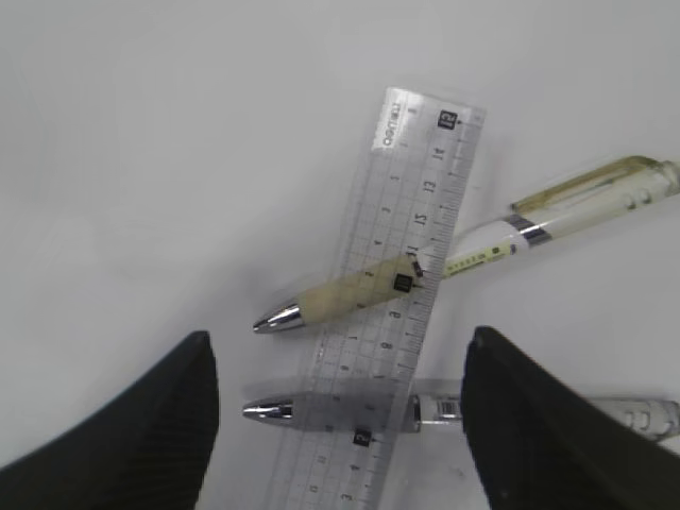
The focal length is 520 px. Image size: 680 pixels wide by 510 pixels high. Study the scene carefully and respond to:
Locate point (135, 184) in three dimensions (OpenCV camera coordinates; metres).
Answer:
(-0.066, -0.016, 0.167)

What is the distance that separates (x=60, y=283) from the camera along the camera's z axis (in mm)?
170

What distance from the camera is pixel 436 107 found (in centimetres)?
15.1

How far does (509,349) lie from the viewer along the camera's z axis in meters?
0.10

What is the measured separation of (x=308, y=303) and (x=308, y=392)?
0.093 ft

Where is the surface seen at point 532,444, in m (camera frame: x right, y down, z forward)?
(0.030, 0.033, 0.083)

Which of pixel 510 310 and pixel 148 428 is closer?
pixel 148 428

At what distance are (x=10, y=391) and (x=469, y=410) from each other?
0.15 m

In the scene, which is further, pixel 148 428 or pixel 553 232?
pixel 553 232

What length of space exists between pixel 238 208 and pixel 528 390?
0.11m

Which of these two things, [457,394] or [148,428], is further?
[457,394]

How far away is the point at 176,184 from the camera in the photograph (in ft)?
0.55

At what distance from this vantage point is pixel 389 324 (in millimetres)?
157

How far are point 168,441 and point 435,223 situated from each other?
3.70 inches

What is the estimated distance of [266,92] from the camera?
16.4 cm

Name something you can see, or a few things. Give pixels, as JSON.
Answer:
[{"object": "clear plastic ruler", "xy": [403, 288]}]

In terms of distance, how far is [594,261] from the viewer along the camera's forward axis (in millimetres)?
167

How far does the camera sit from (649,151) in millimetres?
164
